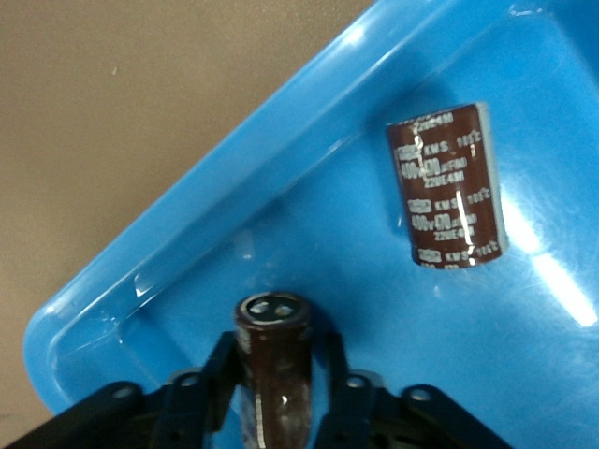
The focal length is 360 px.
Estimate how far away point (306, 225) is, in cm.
14.1
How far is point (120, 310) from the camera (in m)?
0.156
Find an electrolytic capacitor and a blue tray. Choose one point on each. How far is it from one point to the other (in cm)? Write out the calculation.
Electrolytic capacitor: pixel (271, 320), depth ≈ 13.3 cm
Blue tray: pixel (290, 208), depth ≈ 14.0 cm
Offset across the image ≈ 4.2 cm
Depth offset = 14.0 - 13.3 = 0.7 cm
Distance = √(offset across the image² + depth offset²) = √(4.2² + 0.7²) = 4.3 cm
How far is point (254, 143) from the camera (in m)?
0.106
